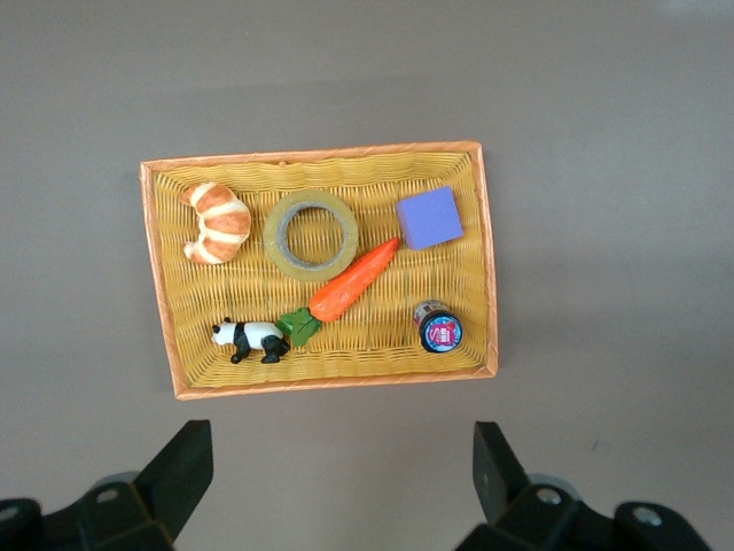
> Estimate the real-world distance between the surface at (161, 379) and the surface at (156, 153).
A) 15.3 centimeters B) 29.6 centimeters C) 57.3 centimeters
B
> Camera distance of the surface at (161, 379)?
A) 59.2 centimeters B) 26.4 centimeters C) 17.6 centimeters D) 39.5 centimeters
A
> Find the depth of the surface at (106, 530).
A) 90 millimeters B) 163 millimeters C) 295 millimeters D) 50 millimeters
A
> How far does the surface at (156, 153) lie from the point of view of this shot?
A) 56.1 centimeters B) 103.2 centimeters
A
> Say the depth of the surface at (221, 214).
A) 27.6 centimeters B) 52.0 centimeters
B
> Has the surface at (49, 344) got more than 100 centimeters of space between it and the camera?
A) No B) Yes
A
